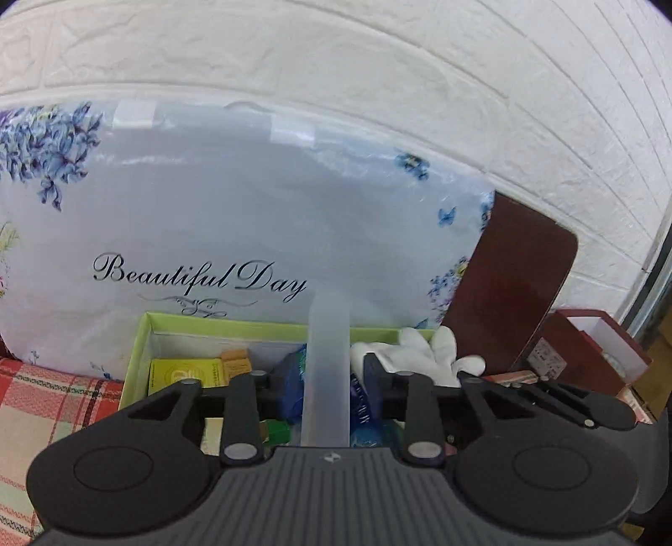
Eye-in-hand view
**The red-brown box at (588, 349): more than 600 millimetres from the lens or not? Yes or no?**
no

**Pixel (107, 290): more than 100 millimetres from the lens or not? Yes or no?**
yes

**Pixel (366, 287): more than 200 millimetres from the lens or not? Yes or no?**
yes

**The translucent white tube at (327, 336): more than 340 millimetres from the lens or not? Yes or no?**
no

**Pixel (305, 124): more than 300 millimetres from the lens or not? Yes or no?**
no

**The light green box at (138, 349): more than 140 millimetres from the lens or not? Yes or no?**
yes

